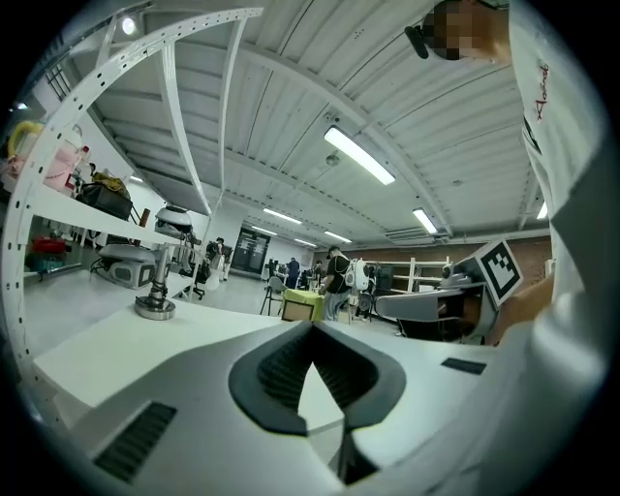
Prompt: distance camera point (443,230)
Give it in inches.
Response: 123.7 in

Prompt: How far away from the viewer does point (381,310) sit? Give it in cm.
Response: 16.3 cm

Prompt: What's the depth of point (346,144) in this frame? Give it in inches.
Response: 57.6 in

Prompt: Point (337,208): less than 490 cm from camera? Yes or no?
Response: yes

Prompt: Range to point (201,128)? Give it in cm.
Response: 76.0 cm

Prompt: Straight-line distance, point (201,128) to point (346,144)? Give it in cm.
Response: 145.0 cm

